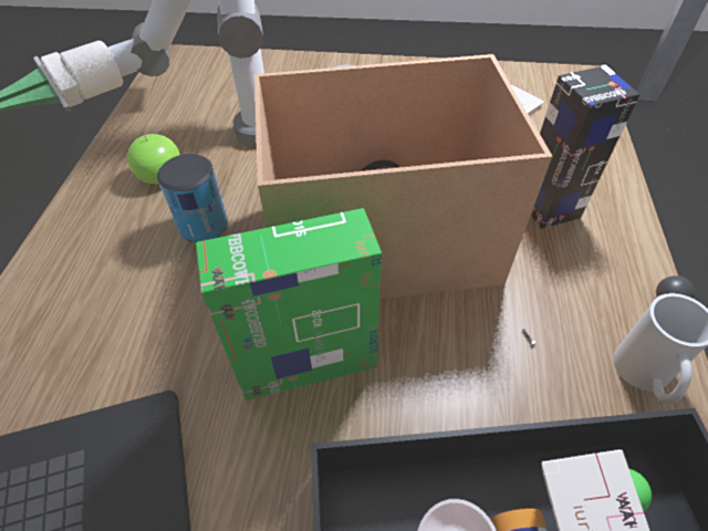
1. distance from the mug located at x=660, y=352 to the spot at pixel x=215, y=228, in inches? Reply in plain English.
A straight line from the mug located at x=660, y=352 to the spot at pixel x=215, y=228 would be 22.7 in long.
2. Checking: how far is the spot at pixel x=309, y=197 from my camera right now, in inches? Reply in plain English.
In camera coordinates, the spot at pixel x=309, y=197 has a depth of 20.8 in.
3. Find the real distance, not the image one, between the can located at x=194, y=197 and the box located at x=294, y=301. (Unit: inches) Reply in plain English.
The actual distance between the can located at x=194, y=197 and the box located at x=294, y=301 is close to 11.3 in.
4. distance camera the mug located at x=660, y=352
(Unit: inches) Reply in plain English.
The camera is separated from the mug located at x=660, y=352 by 21.5 in.
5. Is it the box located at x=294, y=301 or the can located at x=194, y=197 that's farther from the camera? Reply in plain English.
Between the box located at x=294, y=301 and the can located at x=194, y=197, the greater distance from the camera belongs to the can.
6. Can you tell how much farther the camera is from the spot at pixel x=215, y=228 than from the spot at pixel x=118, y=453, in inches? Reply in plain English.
From the camera, the spot at pixel x=215, y=228 is more distant than the spot at pixel x=118, y=453 by 7.4 in.
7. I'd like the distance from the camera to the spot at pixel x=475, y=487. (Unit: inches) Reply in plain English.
The depth of the spot at pixel x=475, y=487 is 21.1 in.
